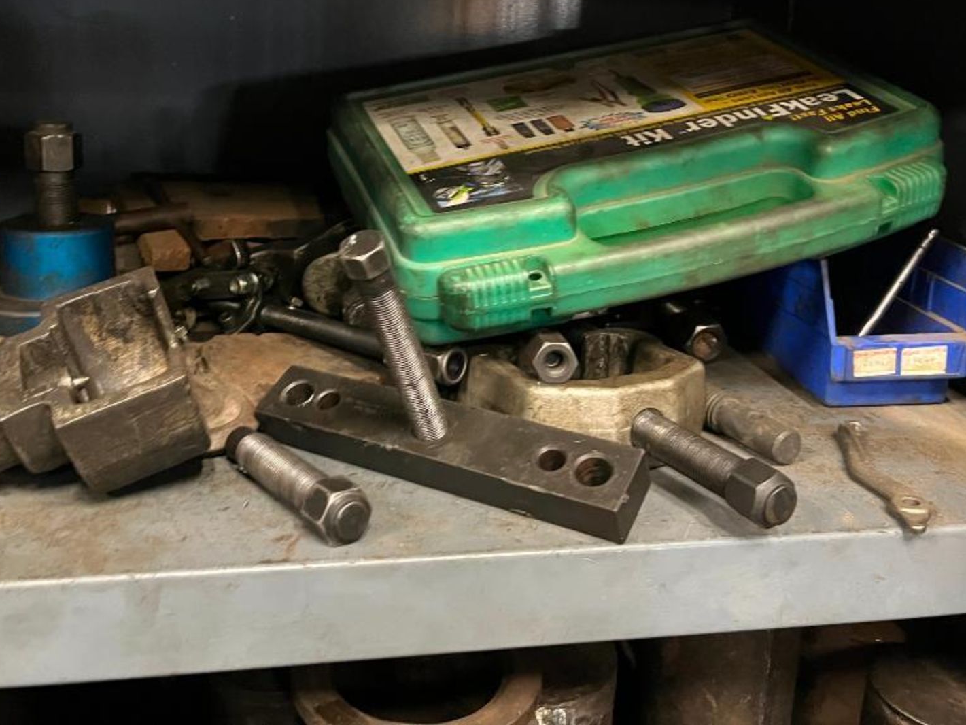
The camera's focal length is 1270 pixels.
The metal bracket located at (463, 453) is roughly 0.04 meters across.
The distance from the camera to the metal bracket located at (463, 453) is 0.63 meters.
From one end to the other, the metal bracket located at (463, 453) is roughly 0.20 meters.
